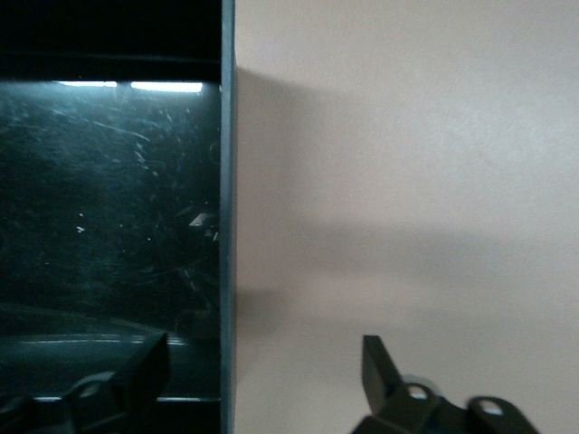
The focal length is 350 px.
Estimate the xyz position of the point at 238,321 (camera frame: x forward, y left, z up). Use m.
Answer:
(0.228, 0.035, -0.067)

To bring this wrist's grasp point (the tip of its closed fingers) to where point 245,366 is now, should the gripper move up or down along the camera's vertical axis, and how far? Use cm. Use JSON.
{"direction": "down", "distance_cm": 3.9}

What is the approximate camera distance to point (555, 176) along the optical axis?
0.222m

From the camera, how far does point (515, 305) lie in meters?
0.235

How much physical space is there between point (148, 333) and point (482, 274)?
0.222 metres

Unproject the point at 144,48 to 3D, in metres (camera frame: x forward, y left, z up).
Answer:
(0.184, 0.078, 0.090)

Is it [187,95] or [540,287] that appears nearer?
[187,95]

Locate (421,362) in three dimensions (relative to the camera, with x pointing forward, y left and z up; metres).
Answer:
(0.239, -0.089, -0.099)

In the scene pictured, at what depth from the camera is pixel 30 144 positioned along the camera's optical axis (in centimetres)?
20.2

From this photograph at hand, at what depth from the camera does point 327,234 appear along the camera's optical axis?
221 millimetres

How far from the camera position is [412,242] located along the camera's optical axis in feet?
0.738

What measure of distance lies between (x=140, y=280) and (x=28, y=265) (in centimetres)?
6.9

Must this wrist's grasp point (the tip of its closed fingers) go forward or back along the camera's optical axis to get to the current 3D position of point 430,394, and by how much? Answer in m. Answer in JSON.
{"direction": "back", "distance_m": 0.057}

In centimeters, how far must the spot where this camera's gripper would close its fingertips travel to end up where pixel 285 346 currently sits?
7.3

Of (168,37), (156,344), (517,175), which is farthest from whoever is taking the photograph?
(517,175)

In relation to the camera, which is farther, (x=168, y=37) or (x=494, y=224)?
(x=494, y=224)

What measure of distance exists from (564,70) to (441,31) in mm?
81

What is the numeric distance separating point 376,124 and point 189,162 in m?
0.115

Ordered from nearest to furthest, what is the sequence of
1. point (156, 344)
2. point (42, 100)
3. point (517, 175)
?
1. point (156, 344)
2. point (42, 100)
3. point (517, 175)

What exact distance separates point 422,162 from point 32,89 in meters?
0.233

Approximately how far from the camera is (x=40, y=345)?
22.2cm

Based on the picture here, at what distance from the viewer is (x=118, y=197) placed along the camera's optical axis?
210 mm

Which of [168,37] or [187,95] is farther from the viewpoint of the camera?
[187,95]

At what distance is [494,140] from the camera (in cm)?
21.7

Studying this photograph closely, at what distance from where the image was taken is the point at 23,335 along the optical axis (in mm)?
221

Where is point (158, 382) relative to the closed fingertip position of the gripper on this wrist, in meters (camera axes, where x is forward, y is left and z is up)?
(-0.023, 0.043, -0.007)

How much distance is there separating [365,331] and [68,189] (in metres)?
0.206
